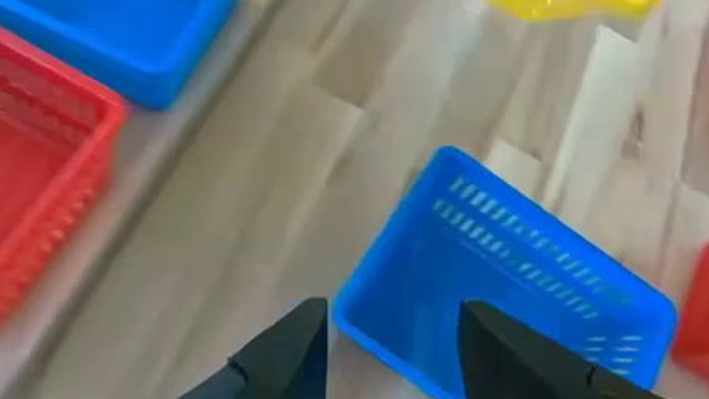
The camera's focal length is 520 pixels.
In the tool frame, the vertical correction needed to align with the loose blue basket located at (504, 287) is 0.085 meters down.
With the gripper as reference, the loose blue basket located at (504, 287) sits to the right.
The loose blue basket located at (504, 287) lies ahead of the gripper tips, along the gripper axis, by 0.193 meters.
